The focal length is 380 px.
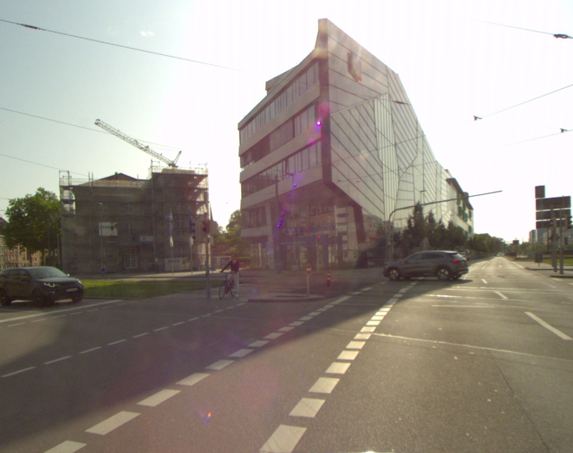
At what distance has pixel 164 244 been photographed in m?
56.9

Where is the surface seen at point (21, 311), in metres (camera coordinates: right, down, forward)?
(-10.66, 3.39, 14.16)

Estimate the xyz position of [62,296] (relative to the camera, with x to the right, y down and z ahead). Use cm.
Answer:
(-932, 289, 1480)

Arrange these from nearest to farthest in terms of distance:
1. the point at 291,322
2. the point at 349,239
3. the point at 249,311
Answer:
the point at 291,322
the point at 249,311
the point at 349,239

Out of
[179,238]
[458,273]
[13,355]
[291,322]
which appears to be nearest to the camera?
[13,355]

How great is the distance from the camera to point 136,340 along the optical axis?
811cm

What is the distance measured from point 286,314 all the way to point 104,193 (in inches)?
2022

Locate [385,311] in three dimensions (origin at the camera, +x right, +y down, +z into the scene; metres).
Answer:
(2.74, 2.38, 10.52)

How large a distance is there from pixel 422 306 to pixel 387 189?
3861cm

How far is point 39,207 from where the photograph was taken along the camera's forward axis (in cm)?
6988

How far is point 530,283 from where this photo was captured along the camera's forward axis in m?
17.0

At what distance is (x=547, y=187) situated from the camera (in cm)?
2853

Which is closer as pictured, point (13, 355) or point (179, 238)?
point (13, 355)

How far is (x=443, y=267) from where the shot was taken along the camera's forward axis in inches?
772

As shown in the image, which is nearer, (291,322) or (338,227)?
(291,322)

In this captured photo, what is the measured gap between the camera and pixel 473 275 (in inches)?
732

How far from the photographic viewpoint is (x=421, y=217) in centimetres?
3959

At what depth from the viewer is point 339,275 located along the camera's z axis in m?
28.3

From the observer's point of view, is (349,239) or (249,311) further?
(349,239)

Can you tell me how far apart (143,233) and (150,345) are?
170 ft

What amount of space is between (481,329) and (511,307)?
138 inches

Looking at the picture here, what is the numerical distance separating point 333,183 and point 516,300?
72.6 ft

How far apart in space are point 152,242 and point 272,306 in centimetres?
4641
